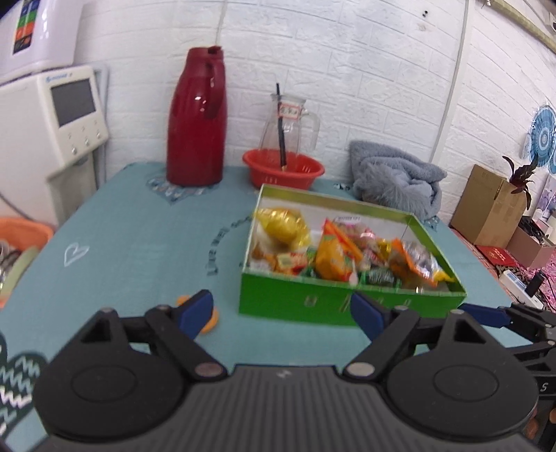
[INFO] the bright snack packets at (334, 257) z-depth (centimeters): 26.2
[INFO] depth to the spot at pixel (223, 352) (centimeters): 23.3
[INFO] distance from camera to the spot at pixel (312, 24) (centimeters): 47.7
